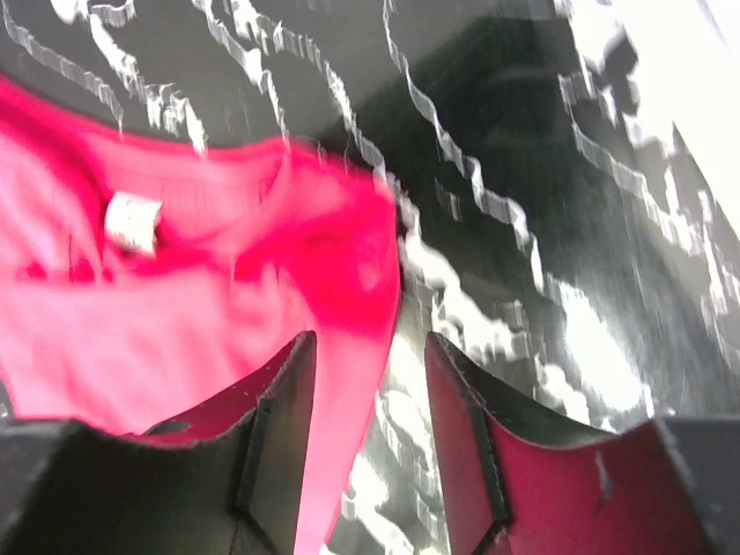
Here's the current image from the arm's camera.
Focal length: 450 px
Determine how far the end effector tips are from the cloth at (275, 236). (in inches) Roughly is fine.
Around 3 inches
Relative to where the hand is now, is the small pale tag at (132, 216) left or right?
Left
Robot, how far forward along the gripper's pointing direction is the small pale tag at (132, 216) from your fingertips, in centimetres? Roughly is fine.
Around 8 centimetres
